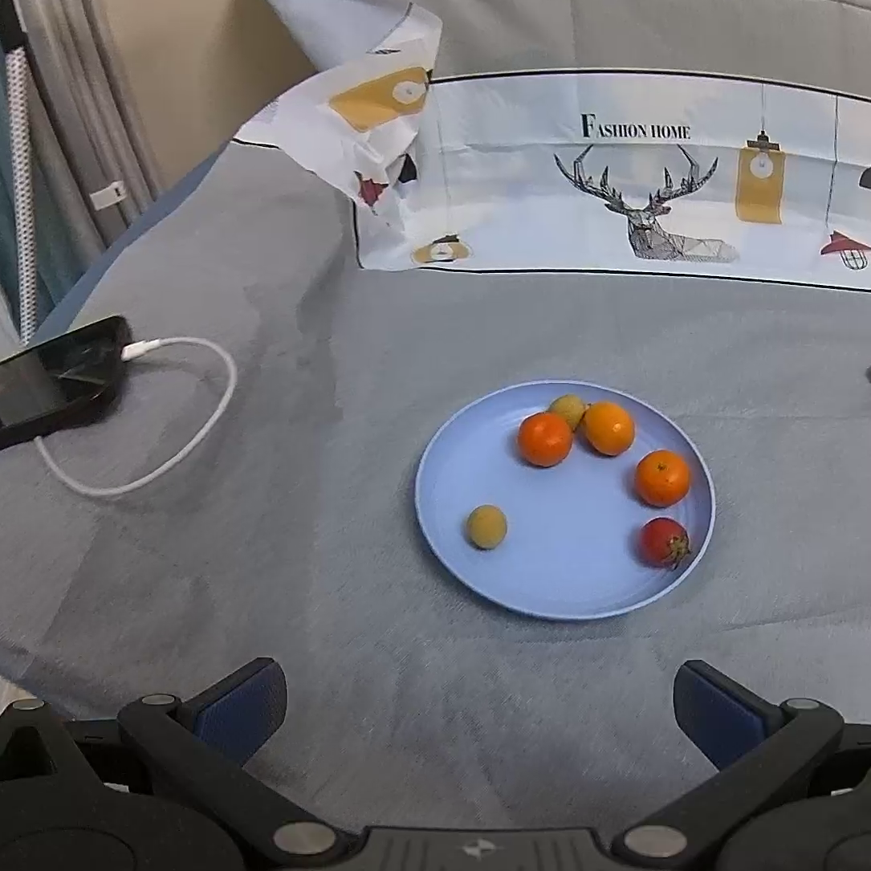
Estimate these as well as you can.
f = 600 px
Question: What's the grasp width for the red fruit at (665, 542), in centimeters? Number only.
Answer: 3.3

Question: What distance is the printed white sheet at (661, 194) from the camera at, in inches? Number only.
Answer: 24.0

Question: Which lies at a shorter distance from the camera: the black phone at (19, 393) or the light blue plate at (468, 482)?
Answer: black phone

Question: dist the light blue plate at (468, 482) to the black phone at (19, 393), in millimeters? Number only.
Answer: 297

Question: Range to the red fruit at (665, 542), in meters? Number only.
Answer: 0.352

